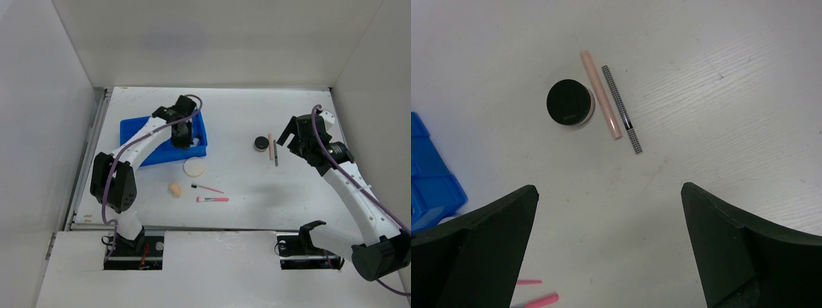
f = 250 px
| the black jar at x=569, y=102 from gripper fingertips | 21.6 cm |
